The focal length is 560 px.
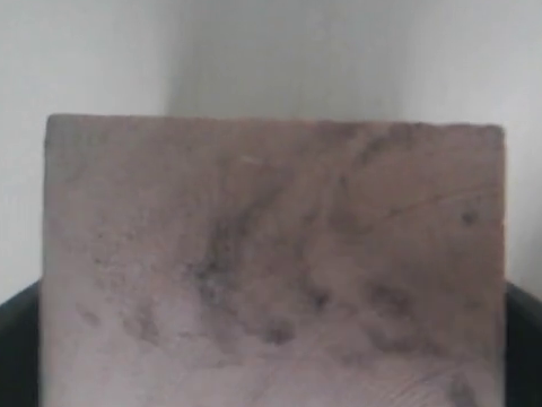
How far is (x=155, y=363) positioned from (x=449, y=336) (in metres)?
0.05

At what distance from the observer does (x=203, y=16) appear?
174 millimetres

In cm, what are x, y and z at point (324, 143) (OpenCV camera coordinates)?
(0.9, -1.0, 9.0)

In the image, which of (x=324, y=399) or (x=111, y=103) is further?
(x=111, y=103)

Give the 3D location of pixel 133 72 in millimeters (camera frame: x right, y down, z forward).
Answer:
(-43, -41, 173)

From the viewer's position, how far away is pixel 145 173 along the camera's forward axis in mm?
90

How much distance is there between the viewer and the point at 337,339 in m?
0.09

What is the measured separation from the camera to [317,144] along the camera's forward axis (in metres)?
0.09

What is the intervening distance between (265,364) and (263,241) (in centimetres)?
2.0

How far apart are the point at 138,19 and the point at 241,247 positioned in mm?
111

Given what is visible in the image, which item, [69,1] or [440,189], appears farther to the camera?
[69,1]

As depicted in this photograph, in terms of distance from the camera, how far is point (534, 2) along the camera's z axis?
0.18 m

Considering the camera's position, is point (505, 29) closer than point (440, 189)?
No

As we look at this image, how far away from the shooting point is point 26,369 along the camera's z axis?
99 mm

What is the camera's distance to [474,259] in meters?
0.10

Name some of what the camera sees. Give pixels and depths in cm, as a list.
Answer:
- largest cube (276, 274): 9.1 cm

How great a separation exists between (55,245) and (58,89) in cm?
9.6

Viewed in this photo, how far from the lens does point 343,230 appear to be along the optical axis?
92 mm
